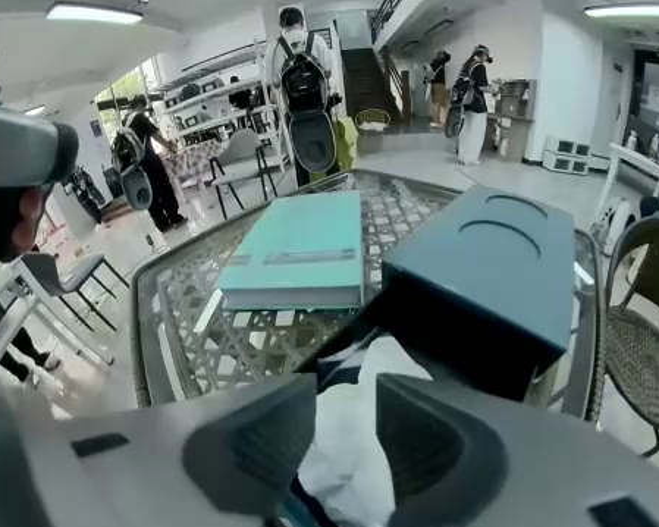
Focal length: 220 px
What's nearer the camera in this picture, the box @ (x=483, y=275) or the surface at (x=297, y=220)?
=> the box @ (x=483, y=275)
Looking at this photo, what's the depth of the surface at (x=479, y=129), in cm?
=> 230.9 cm
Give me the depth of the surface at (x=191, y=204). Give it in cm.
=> 292.8 cm
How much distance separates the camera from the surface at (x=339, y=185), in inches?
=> 22.0 in
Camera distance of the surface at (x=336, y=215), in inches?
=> 13.0 in
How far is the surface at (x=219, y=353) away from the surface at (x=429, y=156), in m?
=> 3.790 m
